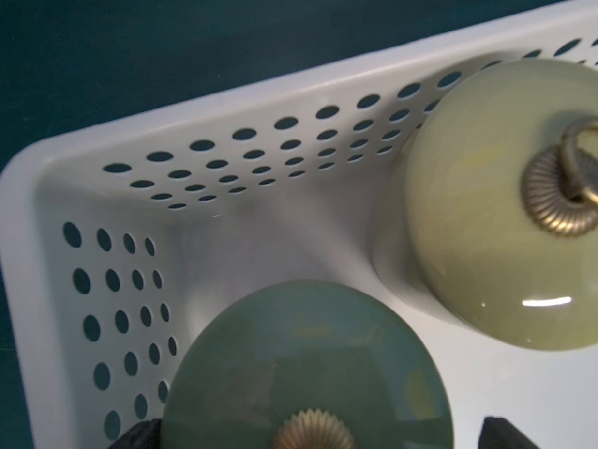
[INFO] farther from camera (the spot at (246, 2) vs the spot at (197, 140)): the spot at (246, 2)
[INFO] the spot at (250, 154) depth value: 13.3 cm
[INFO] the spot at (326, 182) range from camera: 17.4 cm
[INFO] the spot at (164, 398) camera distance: 13.9 cm
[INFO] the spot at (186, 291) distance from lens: 17.4 cm
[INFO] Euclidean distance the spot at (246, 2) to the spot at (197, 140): 12.4 cm
